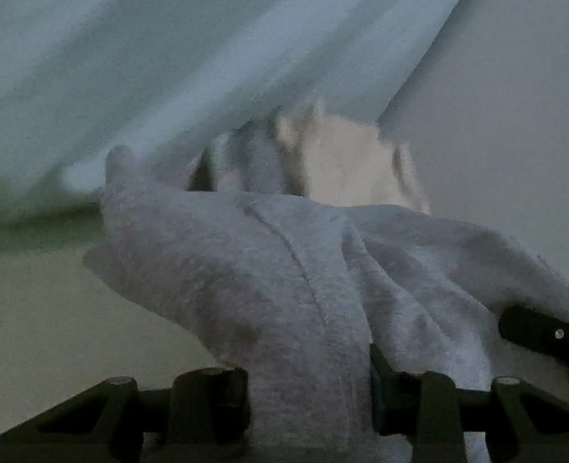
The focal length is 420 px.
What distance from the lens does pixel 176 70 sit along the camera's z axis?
413mm

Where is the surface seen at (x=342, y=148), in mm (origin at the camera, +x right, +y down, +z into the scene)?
(66, -96, 479)

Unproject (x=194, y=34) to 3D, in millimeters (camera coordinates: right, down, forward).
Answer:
(-93, -198, 387)

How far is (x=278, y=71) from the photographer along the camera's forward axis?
0.500 meters

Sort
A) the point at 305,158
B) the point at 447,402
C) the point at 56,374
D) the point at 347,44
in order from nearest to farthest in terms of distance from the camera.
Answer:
1. the point at 447,402
2. the point at 56,374
3. the point at 305,158
4. the point at 347,44

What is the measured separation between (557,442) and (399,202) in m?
0.442

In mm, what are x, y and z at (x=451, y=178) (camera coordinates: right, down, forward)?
(240, -78, 573)

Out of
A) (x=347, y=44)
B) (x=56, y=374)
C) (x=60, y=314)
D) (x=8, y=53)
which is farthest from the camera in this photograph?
(x=347, y=44)

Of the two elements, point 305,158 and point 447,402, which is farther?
point 305,158

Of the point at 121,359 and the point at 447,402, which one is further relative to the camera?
the point at 121,359

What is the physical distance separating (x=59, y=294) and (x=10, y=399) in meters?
0.133

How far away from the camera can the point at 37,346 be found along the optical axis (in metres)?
0.328

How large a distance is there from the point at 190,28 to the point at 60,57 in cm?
13.1

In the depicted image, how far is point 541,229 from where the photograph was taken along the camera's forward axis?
471 mm

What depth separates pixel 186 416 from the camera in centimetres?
7.9

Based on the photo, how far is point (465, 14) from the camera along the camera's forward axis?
53.8 centimetres

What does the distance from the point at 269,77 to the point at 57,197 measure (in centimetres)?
29.7

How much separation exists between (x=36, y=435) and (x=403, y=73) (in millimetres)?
655

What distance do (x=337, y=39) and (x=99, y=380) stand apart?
1.572ft

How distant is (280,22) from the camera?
17.31 inches

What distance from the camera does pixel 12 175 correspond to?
0.380 meters

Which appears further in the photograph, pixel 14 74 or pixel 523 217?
pixel 523 217

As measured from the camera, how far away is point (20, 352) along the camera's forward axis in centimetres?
31.3
